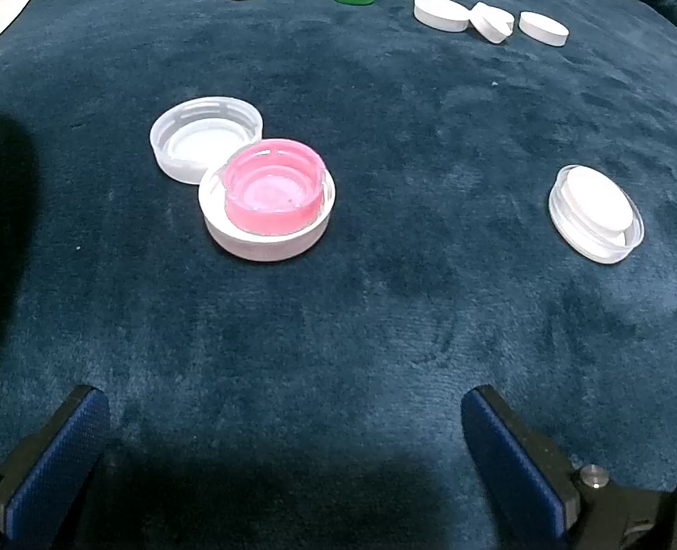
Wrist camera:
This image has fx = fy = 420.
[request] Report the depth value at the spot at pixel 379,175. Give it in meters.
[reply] Maybe 0.140 m.
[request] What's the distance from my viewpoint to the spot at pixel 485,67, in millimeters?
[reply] Approximately 204 mm.
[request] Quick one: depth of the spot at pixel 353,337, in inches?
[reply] 4.2 in from the camera.
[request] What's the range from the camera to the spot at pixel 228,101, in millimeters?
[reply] Its depth is about 142 mm.
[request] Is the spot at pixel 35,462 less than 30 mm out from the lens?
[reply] No
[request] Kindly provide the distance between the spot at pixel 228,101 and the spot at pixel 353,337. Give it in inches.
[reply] Straight line: 3.9 in.
